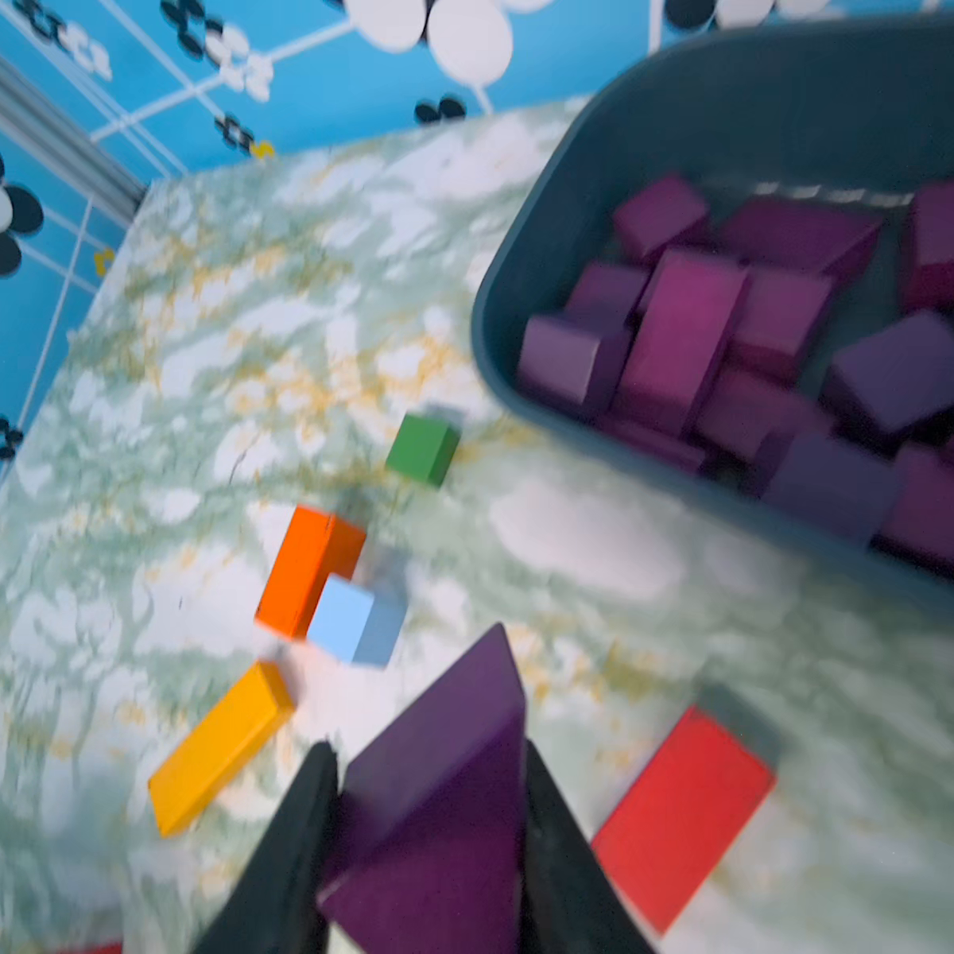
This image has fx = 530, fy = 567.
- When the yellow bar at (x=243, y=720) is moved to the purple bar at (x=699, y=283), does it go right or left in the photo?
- Right
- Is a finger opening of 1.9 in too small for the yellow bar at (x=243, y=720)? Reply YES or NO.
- NO
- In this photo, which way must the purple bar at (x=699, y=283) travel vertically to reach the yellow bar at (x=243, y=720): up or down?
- Down
